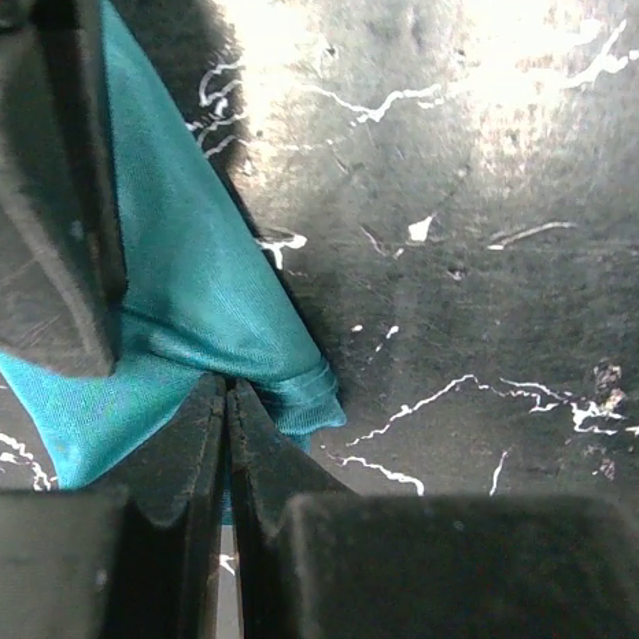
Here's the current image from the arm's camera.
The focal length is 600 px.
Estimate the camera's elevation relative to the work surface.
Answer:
144mm.
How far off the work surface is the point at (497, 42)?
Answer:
0mm.
